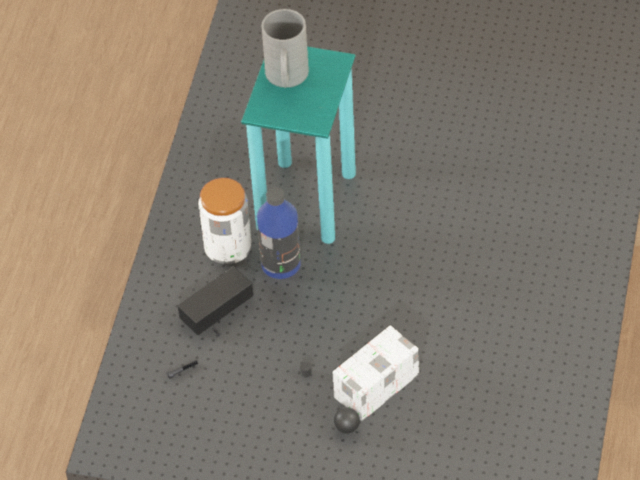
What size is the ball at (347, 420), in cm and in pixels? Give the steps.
Physical size ≈ 4.2 cm
Opposite edges: (347, 407), (347, 433)
Apparent size = 433 - 407 = 26 px
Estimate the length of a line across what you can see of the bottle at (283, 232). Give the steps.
Physical size ≈ 6.7 cm
Opposite edges: (258, 234), (298, 231)
Apparent size = sqrt((298 - 258)^2 + (234 - 231)^2) = 40 px
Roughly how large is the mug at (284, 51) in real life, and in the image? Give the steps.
Physical size ≈ 12.9 cm
Opposite edges: (282, 9), (287, 86)
Apparent size = sqrt((287 - 282)^2 + (86 - 9)^2) = 77 px
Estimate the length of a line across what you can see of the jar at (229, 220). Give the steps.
Physical size ≈ 7.8 cm
Opposite edges: (202, 223), (248, 218)
Apparent size = sqrt((248 - 202)^2 + (223 - 218)^2) = 46 px
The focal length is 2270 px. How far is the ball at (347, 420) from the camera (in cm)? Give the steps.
Distance from the camera = focal length * physical size / apparent size = 2270 * 4.2 / 26 = 366.7 cm
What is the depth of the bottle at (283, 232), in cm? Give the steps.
Distance from the camera = focal length * physical size / apparent size = 2270 * 6.7 / 40 = 380.2 cm
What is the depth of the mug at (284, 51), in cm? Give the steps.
Distance from the camera = focal length * physical size / apparent size = 2270 * 12.9 / 77 = 380.3 cm
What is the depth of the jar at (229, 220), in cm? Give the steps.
Distance from the camera = focal length * physical size / apparent size = 2270 * 7.8 / 46 = 384.9 cm
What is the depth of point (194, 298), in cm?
382.4
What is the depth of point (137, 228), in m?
4.934
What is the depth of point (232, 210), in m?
3.804
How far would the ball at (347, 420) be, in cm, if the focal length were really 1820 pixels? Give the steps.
Distance from the camera = focal length * physical size / apparent size = 1820 * 4.2 / 26 = 294.0 cm
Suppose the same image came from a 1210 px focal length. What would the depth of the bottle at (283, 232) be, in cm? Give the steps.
Distance from the camera = focal length * physical size / apparent size = 1210 * 6.7 / 40 = 202.7 cm
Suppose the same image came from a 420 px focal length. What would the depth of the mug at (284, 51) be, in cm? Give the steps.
Distance from the camera = focal length * physical size / apparent size = 420 * 12.9 / 77 = 70.4 cm
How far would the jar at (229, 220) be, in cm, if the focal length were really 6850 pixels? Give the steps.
Distance from the camera = focal length * physical size / apparent size = 6850 * 7.8 / 46 = 1161.5 cm
